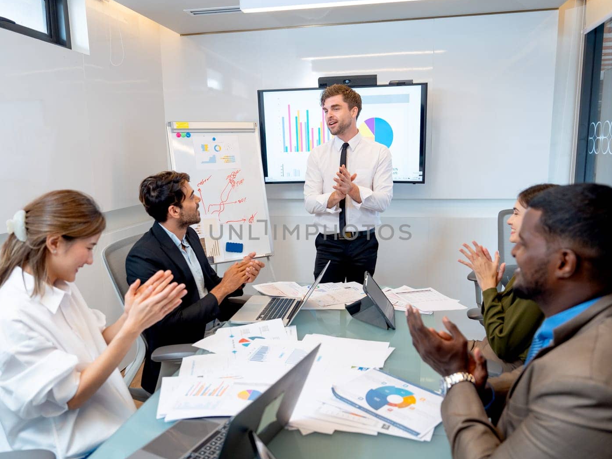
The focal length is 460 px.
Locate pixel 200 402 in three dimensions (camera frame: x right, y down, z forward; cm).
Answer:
(-27, 45, 118)

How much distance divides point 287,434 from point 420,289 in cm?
133

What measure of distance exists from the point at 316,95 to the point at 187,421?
295 centimetres

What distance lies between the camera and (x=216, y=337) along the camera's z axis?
166 cm

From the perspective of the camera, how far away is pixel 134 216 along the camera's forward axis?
3558mm

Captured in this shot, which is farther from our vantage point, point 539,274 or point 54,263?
point 54,263

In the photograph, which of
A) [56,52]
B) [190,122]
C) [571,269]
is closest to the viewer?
[571,269]

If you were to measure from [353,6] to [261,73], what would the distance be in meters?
0.94

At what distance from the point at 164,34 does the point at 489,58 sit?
8.66ft

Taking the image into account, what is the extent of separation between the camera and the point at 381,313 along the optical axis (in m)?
1.79

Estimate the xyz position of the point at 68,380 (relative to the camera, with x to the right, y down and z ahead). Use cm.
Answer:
(-62, 39, 119)

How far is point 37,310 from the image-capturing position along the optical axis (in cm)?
124

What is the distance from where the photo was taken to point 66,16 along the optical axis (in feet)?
9.50

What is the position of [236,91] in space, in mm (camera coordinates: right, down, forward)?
(-588, -1167, 3843)

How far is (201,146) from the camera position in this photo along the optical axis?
3.36 m

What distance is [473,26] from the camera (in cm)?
344

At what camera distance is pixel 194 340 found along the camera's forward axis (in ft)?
6.59

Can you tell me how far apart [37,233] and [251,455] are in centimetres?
85

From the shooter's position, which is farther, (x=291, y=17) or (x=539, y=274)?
(x=291, y=17)

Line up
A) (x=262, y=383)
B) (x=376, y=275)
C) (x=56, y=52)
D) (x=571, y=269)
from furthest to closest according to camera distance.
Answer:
(x=376, y=275) → (x=56, y=52) → (x=262, y=383) → (x=571, y=269)

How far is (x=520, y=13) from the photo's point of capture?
3373 mm

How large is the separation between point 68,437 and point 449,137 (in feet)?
10.6

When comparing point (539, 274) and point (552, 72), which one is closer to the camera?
point (539, 274)
